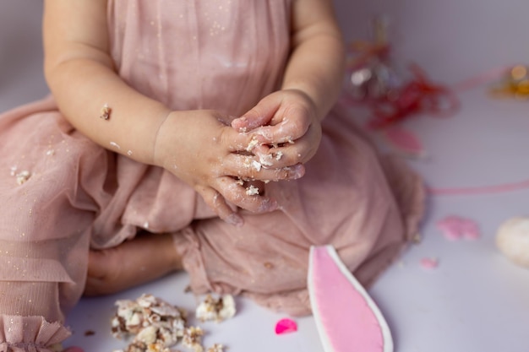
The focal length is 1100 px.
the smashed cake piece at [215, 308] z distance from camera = 760 millimeters
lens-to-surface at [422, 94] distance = 1053 millimeters
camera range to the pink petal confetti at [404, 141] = 966 millimeters
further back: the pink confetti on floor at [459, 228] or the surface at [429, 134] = the surface at [429, 134]
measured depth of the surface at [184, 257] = 781 millimeters
